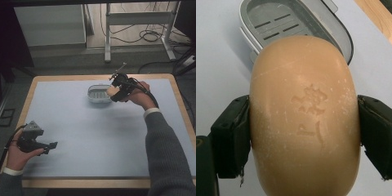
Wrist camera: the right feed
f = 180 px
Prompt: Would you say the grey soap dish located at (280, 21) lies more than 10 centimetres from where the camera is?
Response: yes

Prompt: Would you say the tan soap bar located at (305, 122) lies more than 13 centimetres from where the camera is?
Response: no

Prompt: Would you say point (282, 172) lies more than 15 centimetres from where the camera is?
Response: no

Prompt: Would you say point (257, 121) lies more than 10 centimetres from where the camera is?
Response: no

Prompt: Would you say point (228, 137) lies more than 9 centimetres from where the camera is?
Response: no

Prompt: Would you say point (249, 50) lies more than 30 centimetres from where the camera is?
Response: no

